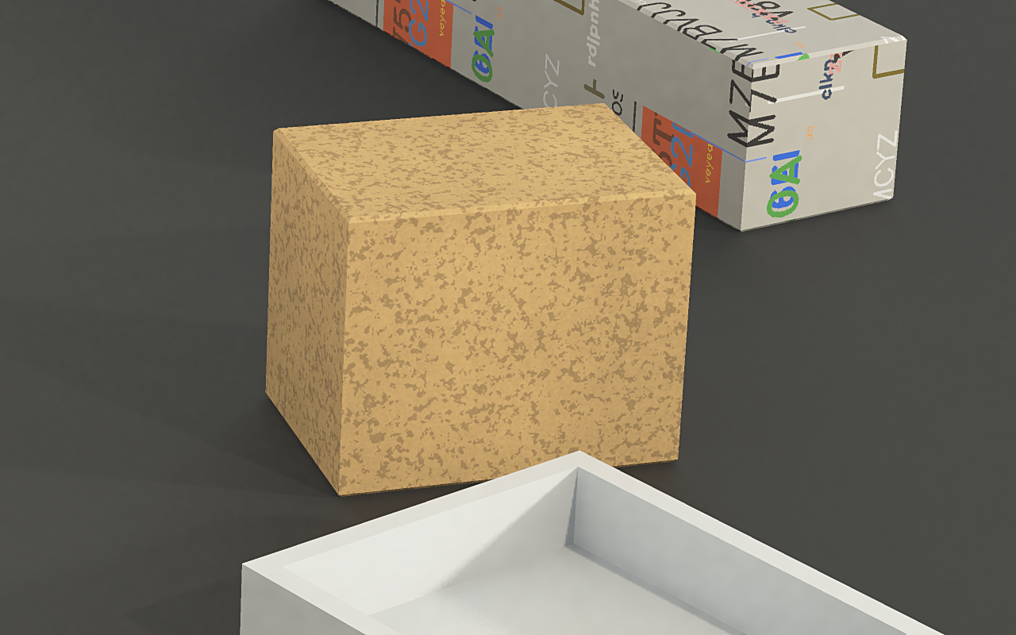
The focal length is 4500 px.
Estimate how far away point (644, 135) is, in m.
0.98
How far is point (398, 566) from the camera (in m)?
0.78
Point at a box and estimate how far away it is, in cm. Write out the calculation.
Pixel: (476, 295)
Edges: (267, 315), (689, 283)
Apparent span = sqrt((689 - 267)^2 + (315 - 283)^2) = 423 px
Physical span: about 8.3 cm
Distance = focal length * physical span / apparent span = 4500 * 8.3 / 423 = 88.3 cm
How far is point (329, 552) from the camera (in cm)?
76.6
